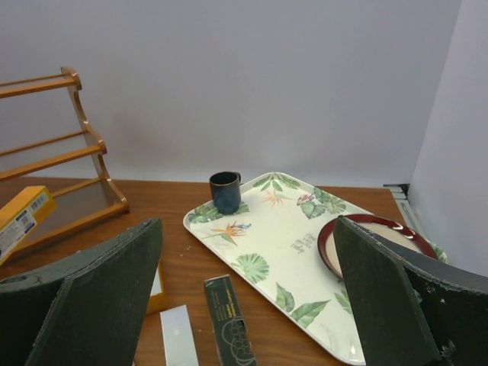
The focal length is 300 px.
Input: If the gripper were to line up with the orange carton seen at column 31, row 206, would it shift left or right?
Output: left
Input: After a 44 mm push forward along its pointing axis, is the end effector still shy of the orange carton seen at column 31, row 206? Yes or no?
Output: yes
